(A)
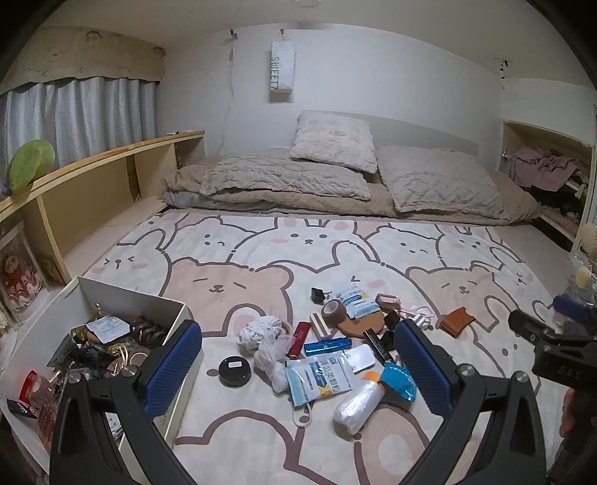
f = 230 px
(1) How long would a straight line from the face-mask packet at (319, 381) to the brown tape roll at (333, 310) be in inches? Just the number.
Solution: 5.4
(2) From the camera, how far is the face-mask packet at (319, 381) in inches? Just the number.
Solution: 11.5
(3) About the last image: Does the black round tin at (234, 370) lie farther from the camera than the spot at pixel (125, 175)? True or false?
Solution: false
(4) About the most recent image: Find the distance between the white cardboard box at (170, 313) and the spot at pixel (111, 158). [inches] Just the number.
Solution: 22.9
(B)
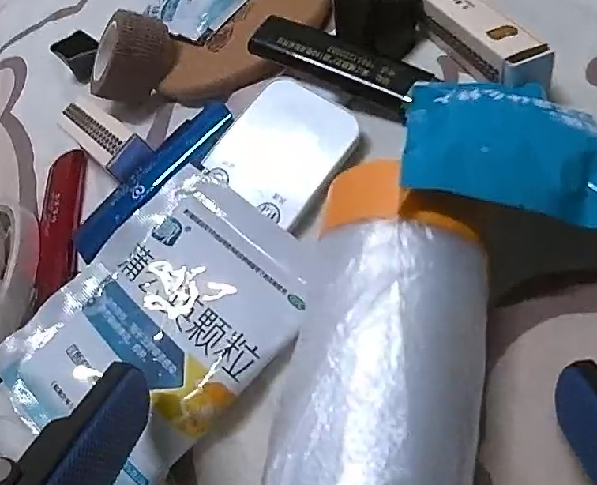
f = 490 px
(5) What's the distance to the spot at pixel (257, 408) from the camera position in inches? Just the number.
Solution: 5.1
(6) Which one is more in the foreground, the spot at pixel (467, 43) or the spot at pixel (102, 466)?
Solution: spot at pixel (102, 466)
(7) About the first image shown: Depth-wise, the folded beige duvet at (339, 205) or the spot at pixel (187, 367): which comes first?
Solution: spot at pixel (187, 367)
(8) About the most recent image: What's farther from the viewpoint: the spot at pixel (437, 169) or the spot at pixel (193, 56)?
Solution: spot at pixel (193, 56)
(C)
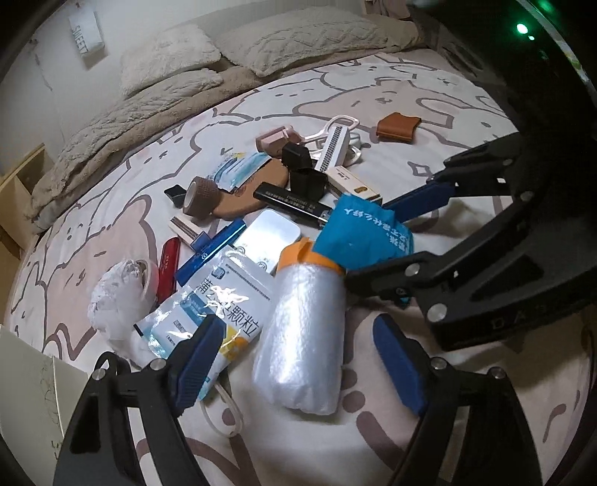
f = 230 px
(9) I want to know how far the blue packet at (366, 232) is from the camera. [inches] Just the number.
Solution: 5.1
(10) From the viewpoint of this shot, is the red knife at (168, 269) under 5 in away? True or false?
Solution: false
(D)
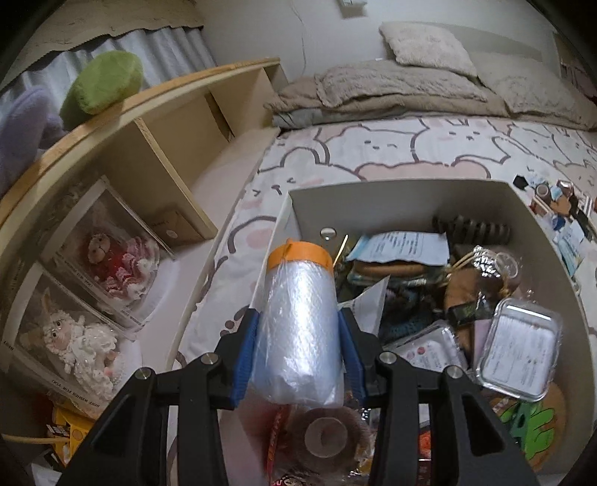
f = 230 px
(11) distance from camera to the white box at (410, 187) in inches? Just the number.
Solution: 8.2
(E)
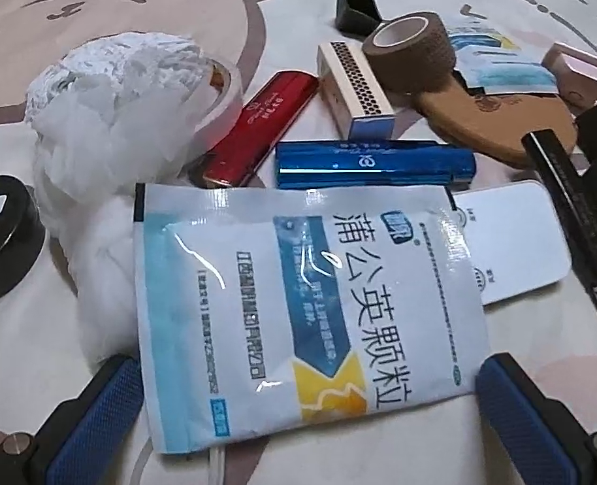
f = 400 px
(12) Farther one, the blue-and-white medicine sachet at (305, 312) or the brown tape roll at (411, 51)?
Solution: brown tape roll
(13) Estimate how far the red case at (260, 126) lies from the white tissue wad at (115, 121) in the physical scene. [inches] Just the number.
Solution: 2.6
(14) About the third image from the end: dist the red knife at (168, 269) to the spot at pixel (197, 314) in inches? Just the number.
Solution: 3.2
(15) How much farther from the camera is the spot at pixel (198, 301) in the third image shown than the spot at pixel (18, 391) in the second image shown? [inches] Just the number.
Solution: 0.8
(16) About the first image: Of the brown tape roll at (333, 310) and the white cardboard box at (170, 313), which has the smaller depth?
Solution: white cardboard box
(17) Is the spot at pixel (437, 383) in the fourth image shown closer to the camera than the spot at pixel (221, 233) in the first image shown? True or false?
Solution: true
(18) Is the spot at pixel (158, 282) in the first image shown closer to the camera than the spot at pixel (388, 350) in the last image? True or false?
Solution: false
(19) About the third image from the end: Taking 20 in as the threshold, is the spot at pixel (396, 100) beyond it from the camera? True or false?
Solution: false
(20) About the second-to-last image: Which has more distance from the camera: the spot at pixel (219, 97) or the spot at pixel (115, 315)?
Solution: spot at pixel (219, 97)
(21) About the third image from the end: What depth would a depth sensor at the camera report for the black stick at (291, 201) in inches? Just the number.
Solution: 7.3
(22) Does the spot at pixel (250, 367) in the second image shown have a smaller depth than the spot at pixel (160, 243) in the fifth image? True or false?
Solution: false
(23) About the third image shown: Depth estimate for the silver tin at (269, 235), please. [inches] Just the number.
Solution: 7.0
